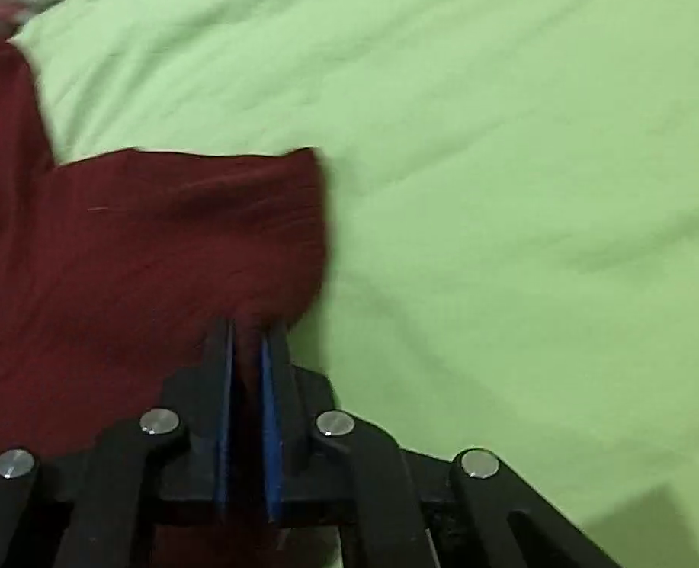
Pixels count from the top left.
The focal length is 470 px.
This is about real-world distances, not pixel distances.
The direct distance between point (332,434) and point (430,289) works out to 79 mm.
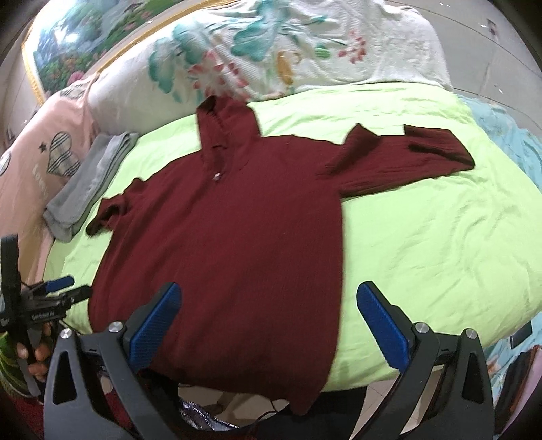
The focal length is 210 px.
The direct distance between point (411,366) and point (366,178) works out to 287 mm.
